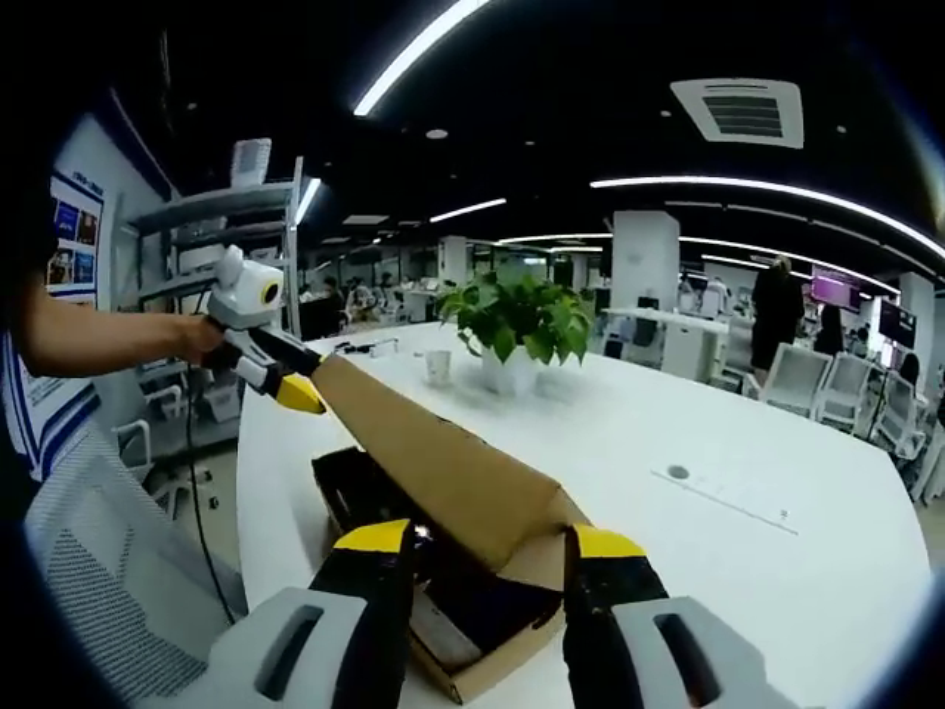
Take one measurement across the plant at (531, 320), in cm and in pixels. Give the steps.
Physical size: about 35.5 cm
Opposite edges: (439, 312), (589, 325)
Size in the image = sqrt((589 - 439)^2 + (325 - 312)^2) = 151 px
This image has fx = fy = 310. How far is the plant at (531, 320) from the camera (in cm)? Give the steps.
Distance = focal length * physical size / size in the image = 310 * 35.5 / 151 = 72.9 cm
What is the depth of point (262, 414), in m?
0.620
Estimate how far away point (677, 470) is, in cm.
43.8
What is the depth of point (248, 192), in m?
1.314
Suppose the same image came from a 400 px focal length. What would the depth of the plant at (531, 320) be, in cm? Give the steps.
Distance = focal length * physical size / size in the image = 400 * 35.5 / 151 = 94.0 cm
